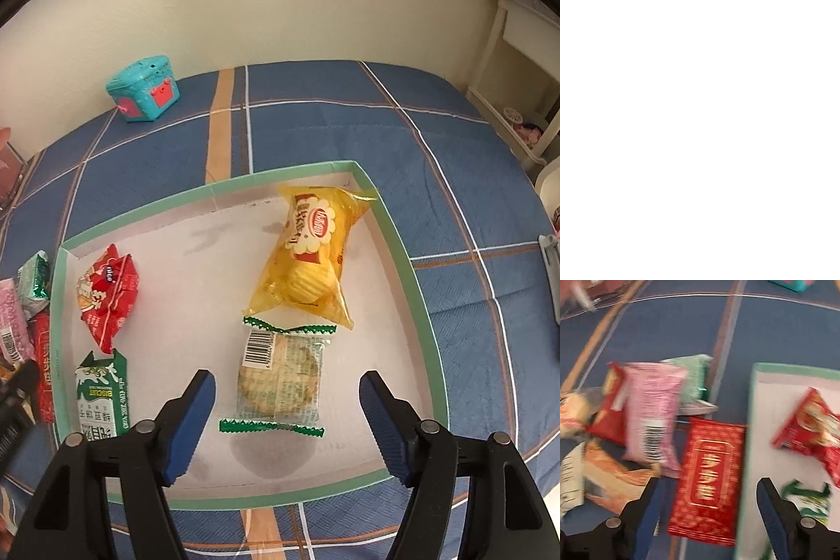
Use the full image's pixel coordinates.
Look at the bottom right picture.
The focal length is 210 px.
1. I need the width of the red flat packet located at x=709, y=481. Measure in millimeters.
54mm.
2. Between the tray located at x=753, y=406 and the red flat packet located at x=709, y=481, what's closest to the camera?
The red flat packet.
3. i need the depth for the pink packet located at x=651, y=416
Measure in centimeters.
16.4cm.
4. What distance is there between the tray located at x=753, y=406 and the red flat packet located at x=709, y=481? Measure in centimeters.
8.6cm.
